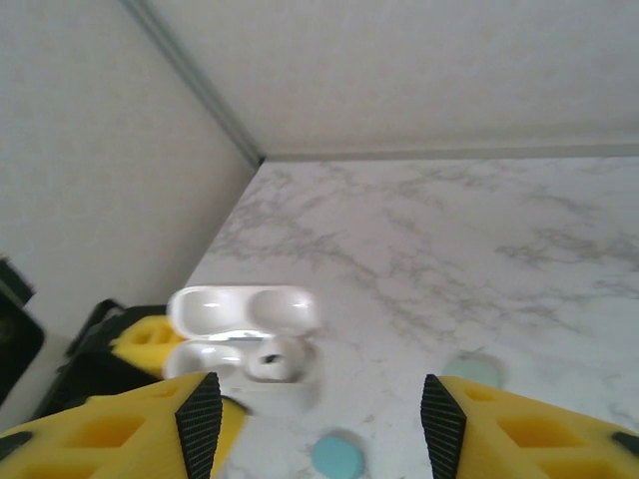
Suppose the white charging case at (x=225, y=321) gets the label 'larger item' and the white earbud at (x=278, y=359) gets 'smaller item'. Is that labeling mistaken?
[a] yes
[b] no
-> [b]
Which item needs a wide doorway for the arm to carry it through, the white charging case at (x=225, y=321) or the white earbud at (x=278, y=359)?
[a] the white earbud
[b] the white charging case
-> [b]
